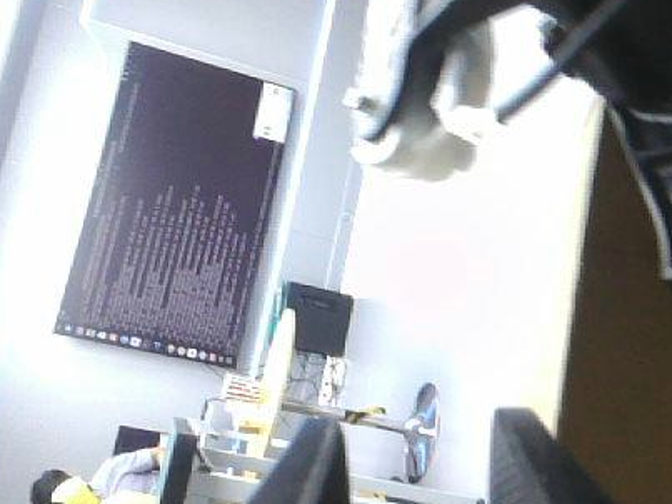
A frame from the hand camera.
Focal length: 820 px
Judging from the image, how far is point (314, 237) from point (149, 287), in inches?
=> 38.2in
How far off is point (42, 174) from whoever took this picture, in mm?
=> 4833mm
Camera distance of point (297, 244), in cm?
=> 483.1cm
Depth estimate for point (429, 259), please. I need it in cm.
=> 349.7cm
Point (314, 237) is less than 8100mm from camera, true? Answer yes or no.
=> yes
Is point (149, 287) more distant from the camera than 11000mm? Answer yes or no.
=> no
